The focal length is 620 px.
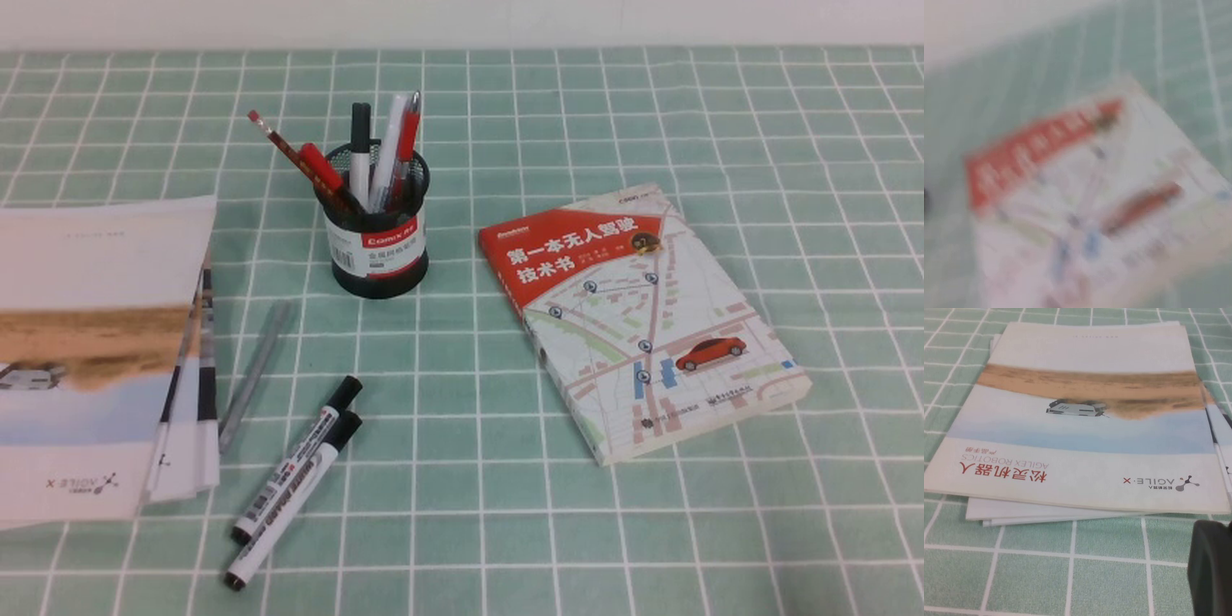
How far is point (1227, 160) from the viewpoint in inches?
16.91

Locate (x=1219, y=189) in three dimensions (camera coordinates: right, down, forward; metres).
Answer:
(0.088, 0.022, 0.383)

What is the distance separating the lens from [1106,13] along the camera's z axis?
759mm

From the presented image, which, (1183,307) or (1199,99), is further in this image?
(1199,99)

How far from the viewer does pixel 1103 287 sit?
367 mm

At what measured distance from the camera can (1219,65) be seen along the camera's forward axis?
1.762 ft

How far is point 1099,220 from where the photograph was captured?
417 millimetres

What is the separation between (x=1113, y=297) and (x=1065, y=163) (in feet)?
0.497

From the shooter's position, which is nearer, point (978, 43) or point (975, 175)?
point (975, 175)

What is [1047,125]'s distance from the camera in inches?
21.96

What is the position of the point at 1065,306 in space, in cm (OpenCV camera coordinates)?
(-0.7, 8.9, 37.1)

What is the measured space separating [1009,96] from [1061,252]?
0.316 m

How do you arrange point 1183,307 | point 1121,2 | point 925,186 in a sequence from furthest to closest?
point 1121,2, point 925,186, point 1183,307

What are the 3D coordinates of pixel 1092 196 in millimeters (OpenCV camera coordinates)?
(11, 30, 443)

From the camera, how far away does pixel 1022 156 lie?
53.4 cm

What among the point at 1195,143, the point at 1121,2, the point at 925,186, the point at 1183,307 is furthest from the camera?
the point at 1121,2

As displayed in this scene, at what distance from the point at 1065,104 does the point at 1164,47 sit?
0.114 meters

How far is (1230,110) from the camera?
47.6cm

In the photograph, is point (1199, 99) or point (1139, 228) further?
point (1199, 99)

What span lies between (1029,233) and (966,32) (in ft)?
1.506

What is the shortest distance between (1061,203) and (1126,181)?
2.00 inches

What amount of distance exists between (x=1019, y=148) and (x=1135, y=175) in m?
0.146

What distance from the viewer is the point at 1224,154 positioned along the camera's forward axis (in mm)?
437
